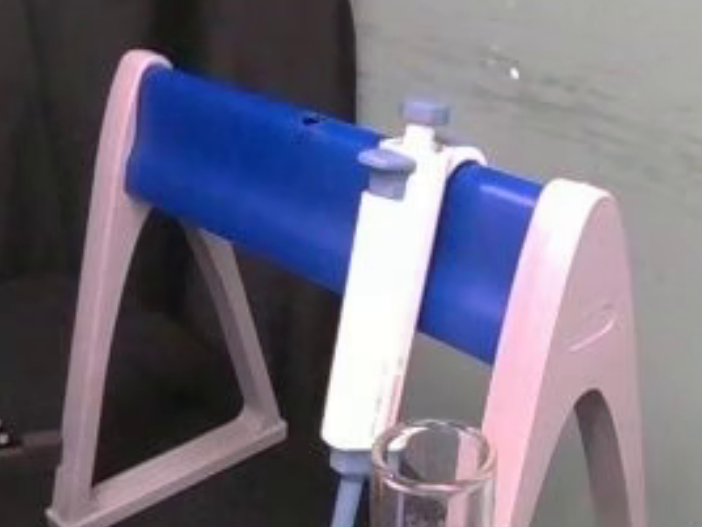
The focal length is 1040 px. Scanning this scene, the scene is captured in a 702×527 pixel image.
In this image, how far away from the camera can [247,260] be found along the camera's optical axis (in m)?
1.05

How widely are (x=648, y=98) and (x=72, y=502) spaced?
51.2 centimetres

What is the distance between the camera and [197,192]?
0.51 metres

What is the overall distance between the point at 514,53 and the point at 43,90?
406mm

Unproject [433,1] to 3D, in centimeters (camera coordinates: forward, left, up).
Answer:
(93.3, -7.5, 23.9)

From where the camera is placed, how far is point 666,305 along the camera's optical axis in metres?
0.85

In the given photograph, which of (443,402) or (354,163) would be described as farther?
(443,402)

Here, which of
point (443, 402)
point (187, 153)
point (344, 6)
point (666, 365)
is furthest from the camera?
point (443, 402)

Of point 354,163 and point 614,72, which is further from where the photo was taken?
point 614,72

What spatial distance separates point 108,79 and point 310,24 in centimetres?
20.0

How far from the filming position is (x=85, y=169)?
0.94 meters

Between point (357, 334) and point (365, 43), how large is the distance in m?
0.67

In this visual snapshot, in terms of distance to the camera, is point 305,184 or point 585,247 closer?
point 585,247

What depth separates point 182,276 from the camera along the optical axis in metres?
1.04

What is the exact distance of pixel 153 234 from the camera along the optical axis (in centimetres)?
99.6

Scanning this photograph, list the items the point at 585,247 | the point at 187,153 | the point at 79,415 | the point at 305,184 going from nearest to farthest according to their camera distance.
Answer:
1. the point at 585,247
2. the point at 305,184
3. the point at 187,153
4. the point at 79,415

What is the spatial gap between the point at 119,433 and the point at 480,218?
0.42 m

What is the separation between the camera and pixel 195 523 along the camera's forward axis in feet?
2.07

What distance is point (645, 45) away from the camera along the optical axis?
2.569 ft

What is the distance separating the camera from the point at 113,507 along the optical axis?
62.6 cm

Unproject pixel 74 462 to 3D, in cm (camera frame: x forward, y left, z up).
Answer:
(59.9, 16.0, -11.5)

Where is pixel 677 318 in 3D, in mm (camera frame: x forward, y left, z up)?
(845, -266, -45)

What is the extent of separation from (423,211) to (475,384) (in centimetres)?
70.1
